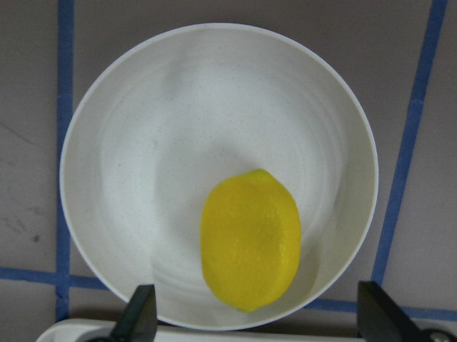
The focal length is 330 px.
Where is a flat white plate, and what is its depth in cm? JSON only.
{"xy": [143, 142], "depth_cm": 22.0}
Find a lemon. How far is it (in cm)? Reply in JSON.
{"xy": [249, 239], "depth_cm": 18.1}
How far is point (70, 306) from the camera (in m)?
0.25
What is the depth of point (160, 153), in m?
0.22
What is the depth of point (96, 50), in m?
0.21
